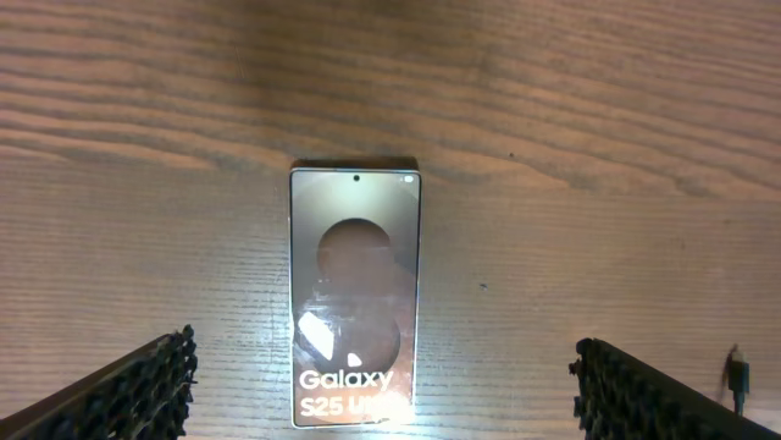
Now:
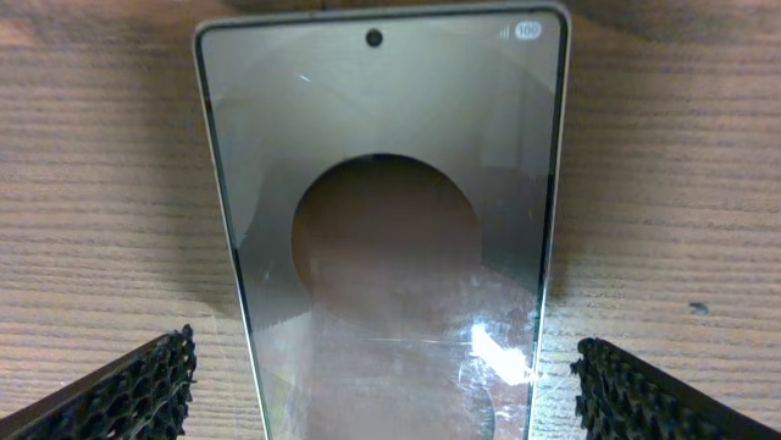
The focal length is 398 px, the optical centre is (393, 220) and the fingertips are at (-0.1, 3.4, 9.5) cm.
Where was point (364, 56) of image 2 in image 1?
[352, 184]
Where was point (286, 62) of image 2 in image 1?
[323, 184]
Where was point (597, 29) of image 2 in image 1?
[435, 178]
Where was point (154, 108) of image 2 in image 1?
[263, 197]
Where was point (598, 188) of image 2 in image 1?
[437, 234]
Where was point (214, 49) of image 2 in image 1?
[296, 178]
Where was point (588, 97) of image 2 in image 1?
[432, 201]
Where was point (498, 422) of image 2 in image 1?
[402, 338]
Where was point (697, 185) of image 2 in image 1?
[474, 235]
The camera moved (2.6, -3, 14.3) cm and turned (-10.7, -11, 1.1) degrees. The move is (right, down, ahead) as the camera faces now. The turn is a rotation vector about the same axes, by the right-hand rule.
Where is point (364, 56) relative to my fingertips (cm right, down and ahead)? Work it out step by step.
Match in image 1: (352, 184)
Lens distortion: small
With the camera's turn undone = (352, 184) rotated by (10.7, 11, -1.1) degrees = (427, 107)
Disparity in x = 427 - 364 = 63 px
Pixels from centre = 427 - 393 = 34 px
Depth = (focal length * move right - pixels from centre * move ahead) / disparity = (398 * 2.6 - 34 * 14.3) / 63 = (1034.8 - 486.2) / 63 = 548.6 / 63 = 8.7 cm
Right of the camera = (x - centre x) * depth / focal length = (364 - 393) * 8.7 / 398 = -0.6 cm
Down from the camera = (y - centre y) * depth / focal length = (56 - 220) * 8.7 / 398 = -3.6 cm
From the fingertips = (right, down, depth) - fingertips = (-0.6, -3.6, 8.7) - (-0.1, 3.4, 9.5) = (-0.5, -7.0, -0.8) cm
Would the fingertips close on that exact spot? no
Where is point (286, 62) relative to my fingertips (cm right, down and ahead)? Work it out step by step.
Match in image 1: (323, 184)
Lens distortion: small
With the camera's turn undone = (323, 184) rotated by (10.7, 11, -1.1) degrees = (398, 108)
Disparity in x = 398 - 286 = 112 px
Pixels from centre = 398 - 393 = 5 px
Depth = (focal length * move right - pixels from centre * move ahead) / disparity = (398 * 2.6 - 5 * 14.3) / 112 = (1034.8 - 71.5) / 112 = 963.3 / 112 = 8.6 cm
Right of the camera = (x - centre x) * depth / focal length = (286 - 393) * 8.6 / 398 = -2.3 cm
Down from the camera = (y - centre y) * depth / focal length = (62 - 220) * 8.6 / 398 = -3.4 cm
From the fingertips = (right, down, depth) - fingertips = (-2.3, -3.4, 8.6) - (-0.1, 3.4, 9.5) = (-2.2, -6.8, -0.9) cm
Would the fingertips close on that exact spot? no
